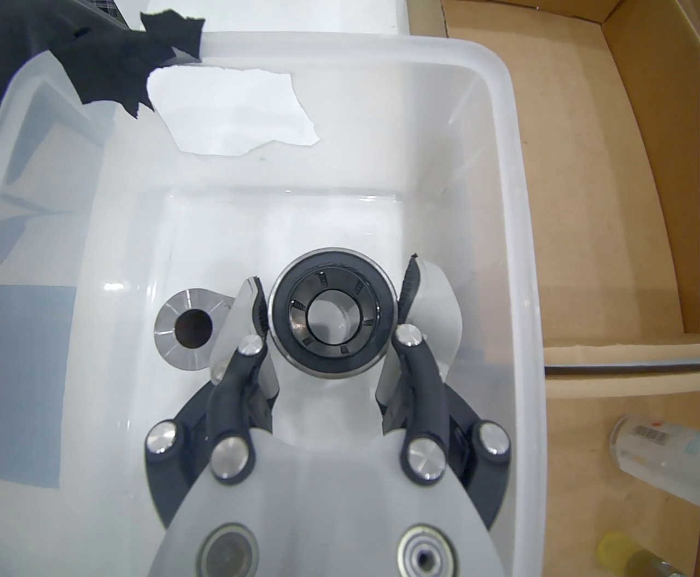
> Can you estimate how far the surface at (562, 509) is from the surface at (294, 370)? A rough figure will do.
8 in.
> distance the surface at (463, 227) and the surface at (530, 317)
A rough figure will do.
2 in.
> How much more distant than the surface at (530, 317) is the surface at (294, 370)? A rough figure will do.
4 in.
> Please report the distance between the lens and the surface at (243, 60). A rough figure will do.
4 in.
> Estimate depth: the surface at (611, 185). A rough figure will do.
7 in.
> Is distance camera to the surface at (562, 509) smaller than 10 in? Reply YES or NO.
YES.
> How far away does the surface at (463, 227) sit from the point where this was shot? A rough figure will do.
5 in.
